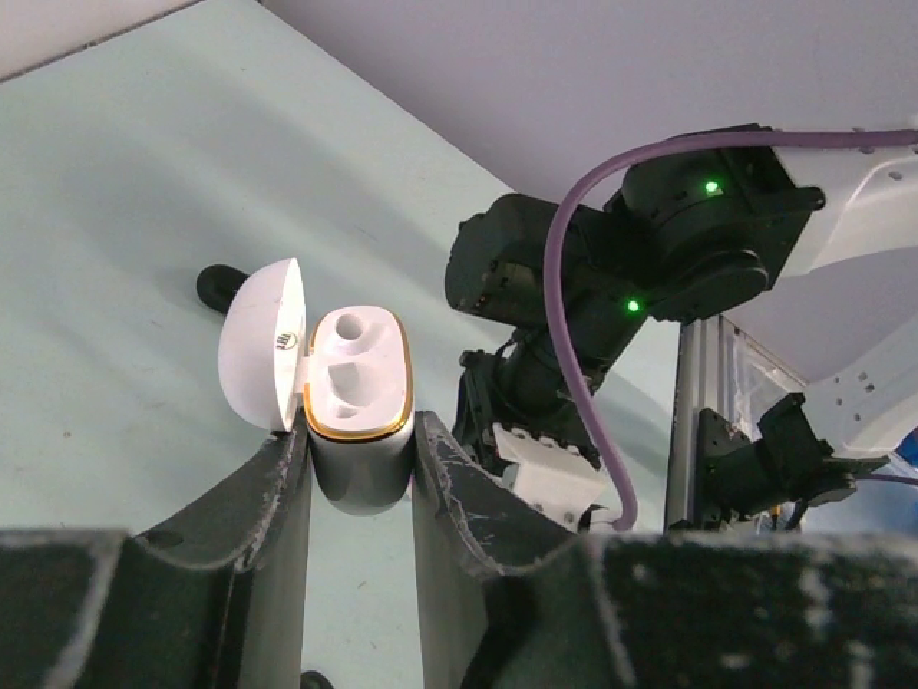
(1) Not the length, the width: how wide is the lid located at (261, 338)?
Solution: It measures about 0.018 m.
